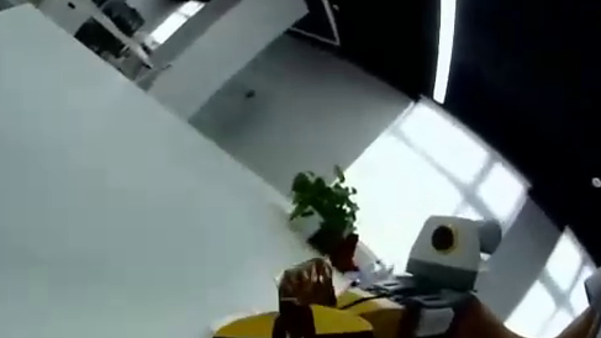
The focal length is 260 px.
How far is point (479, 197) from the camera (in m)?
2.185
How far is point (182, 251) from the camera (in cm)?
31.6
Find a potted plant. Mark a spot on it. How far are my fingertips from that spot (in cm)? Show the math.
Where the fingertips would meet: at (285, 288), depth ≈ 12.4 cm
Potted plant: at (319, 199), depth ≈ 114.1 cm
Forward = object depth - fingertip depth = 114.1 - 12.4 = 101.7 cm
Right of the fingertips ≈ 12.8 cm
Down from the fingertips ≈ 0.1 cm
Straight-line distance = sqrt(forward^2 + right^2 + down^2) = sqrt(101.7^2 + 12.8^2 + 0.1^2) = 102.5 cm
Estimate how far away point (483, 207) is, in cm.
214.0
